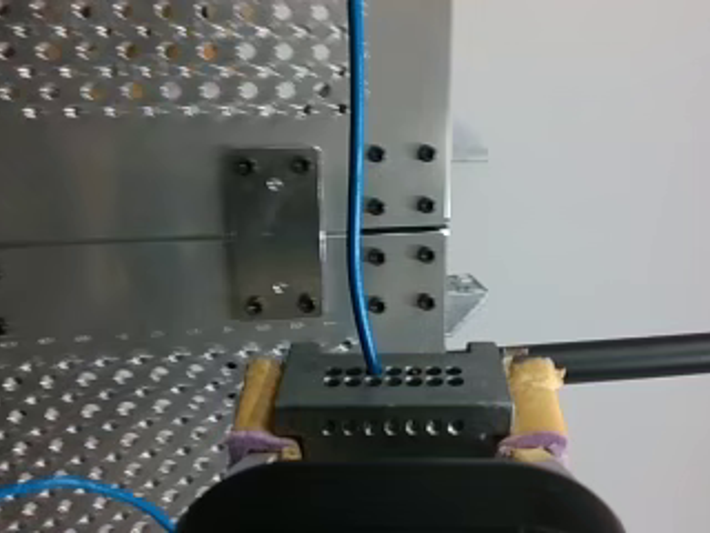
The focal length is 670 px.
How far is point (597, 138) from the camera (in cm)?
43.1
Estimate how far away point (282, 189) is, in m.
0.374
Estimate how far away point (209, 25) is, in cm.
35.2
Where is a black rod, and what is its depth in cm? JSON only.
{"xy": [617, 360], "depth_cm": 47.2}
